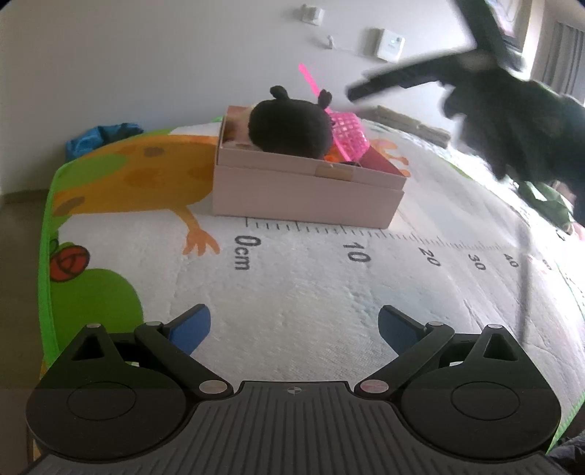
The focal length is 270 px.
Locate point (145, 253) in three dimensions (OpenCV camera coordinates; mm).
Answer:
(-116, 10, 191)

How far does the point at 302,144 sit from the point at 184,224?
129 millimetres

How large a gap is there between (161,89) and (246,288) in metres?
1.04

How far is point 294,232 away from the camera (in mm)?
257

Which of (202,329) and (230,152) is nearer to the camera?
(202,329)

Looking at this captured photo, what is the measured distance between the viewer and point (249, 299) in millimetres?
183

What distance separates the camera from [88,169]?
0.28 metres

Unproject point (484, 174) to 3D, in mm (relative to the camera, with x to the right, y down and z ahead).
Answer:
(865, -304, 1013)

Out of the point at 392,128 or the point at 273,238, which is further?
the point at 392,128

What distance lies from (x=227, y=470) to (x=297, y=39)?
122.4cm

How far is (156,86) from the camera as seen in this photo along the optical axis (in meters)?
0.85

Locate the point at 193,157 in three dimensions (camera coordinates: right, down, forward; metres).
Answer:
(-0.135, -0.110, 0.336)

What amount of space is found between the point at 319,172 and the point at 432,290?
15.2 centimetres

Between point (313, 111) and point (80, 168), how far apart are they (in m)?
0.32

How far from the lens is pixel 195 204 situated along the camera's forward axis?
256 mm

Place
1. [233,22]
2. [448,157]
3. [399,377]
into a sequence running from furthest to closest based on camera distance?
[448,157]
[233,22]
[399,377]

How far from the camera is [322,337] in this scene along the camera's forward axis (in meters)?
0.17

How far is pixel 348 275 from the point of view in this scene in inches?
8.84

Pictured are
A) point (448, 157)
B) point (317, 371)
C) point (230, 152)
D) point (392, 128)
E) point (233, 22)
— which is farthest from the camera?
point (392, 128)

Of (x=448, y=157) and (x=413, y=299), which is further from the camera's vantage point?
(x=448, y=157)

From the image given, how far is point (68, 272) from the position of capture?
153mm

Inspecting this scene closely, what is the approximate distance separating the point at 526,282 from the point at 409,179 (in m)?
0.28

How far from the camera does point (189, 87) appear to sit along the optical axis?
0.90 metres
